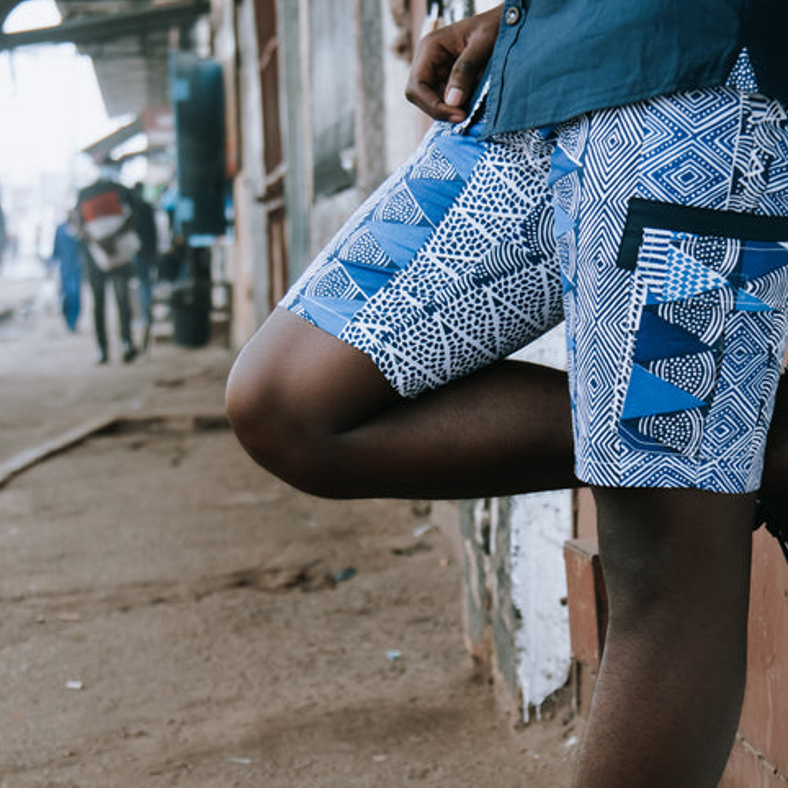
> Distance of the patterned shorts @ [607, 268] relative to the shorts pocket @ [705, 324]? Tell me briefly.
Measured point to point, the shorts pocket @ [705, 324] and the patterned shorts @ [607, 268] are 0.3 feet apart.
> Please, the length of the shorts pocket @ [705, 324]? Tell me briefly.
Tip to tip, the shorts pocket @ [705, 324] measures about 0.6 feet.
